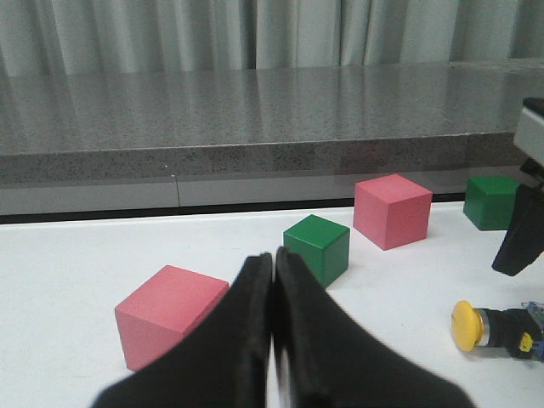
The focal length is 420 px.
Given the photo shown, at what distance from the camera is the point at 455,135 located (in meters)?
0.522

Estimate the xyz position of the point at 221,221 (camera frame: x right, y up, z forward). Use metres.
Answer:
(-0.067, -0.047, 0.540)

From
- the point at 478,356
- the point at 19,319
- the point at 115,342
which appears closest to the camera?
the point at 478,356

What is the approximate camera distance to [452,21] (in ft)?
3.550

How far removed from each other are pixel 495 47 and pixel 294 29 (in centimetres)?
54.9

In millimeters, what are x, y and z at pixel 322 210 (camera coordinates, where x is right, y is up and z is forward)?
(66, -34, 555)

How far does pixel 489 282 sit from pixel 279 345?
0.374 m

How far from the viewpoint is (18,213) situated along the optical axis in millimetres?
560

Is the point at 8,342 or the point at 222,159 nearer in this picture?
the point at 8,342

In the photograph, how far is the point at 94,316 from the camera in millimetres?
386

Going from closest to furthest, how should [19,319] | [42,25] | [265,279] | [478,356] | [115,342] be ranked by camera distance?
1. [265,279]
2. [478,356]
3. [115,342]
4. [19,319]
5. [42,25]

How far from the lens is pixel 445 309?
37.6cm

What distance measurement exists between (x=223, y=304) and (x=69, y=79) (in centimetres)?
109.8

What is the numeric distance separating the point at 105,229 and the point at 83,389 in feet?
0.827

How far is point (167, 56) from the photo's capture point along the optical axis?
1124mm

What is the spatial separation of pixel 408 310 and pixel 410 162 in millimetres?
220

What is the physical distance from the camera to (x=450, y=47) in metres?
1.110

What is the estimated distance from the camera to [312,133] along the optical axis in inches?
21.81

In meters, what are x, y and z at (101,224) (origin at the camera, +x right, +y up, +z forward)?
(-0.223, -0.052, 0.547)

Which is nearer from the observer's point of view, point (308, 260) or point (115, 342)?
point (115, 342)

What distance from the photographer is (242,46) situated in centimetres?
108.5

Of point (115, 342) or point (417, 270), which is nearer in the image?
point (115, 342)

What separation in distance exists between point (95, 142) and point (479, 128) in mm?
499
